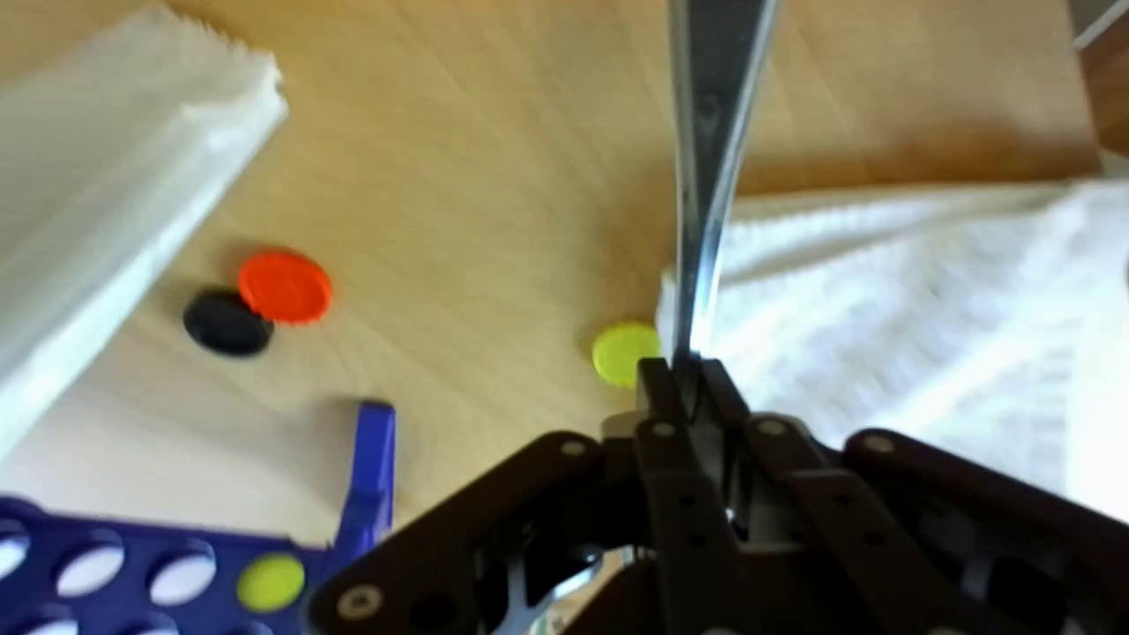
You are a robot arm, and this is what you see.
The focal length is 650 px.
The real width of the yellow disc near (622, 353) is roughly 27 millimetres.
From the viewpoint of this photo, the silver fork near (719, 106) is 123 millimetres away.
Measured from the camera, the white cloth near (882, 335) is 222 millimetres away.
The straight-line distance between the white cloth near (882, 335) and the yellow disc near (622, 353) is 93 millimetres.
